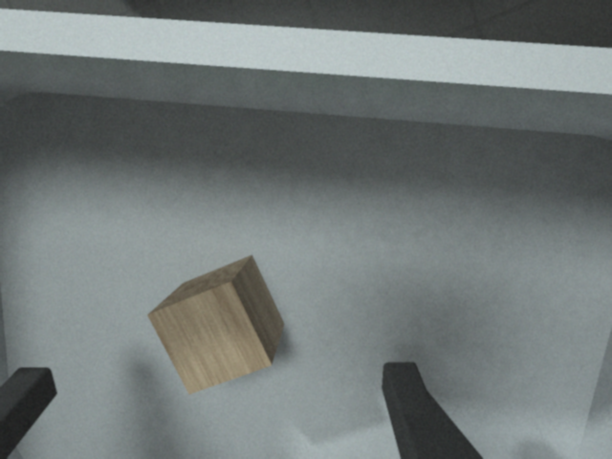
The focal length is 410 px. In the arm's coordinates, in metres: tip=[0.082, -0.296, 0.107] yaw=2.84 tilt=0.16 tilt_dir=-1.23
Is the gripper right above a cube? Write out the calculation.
Cube: at (219, 325)
Where the gripper would land: (231, 354)
Offset right in the image ≈ -0.003 m
Offset up in the image ≈ 0.010 m
Image right, in the arm's axes = (cos(yaw), sin(yaw)) = (cos(2.84), sin(2.84)) = (-0.955, 0.297)
Image up, in the arm's axes = (-sin(yaw), cos(yaw)) = (-0.297, -0.955)
Move = offset right * image right + offset up * image up = -0.003 * (-0.955, 0.297) + 0.010 * (-0.297, -0.955) = (0.000, -0.010) m
Target = tip + move = (0.082, -0.296) + (0.000, -0.010) = (0.082, -0.306) m
Distance to move = sqrt(0.000^2 + (-0.010)^2) = 0.010 m
Lined up (within 0.02 m)? 0.010 < 0.02, so yes
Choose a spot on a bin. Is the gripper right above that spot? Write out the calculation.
Bin: at (320, 228)
Where the gripper would land: (231, 354)
Offset right in the image ≈ 0.026 m
Offset up in the image ≈ 0.034 m
Image right, in the arm's axes = (cos(yaw), sin(yaw)) = (cos(2.84), sin(2.84)) = (-0.955, 0.297)
Image up, in the arm's axes = (-sin(yaw), cos(yaw)) = (-0.297, -0.955)
Move = offset right * image right + offset up * image up = 0.026 * (-0.955, 0.297) + 0.034 * (-0.297, -0.955) = (-0.035, -0.025) m
Target = tip + move = (0.082, -0.296) + (-0.035, -0.025) = (0.047, -0.321) m
Distance to move = sqrt((-0.035)^2 + (-0.025)^2) = 0.043 m
Lined up (within 0.02 m)? 0.043 >= 0.02, so no
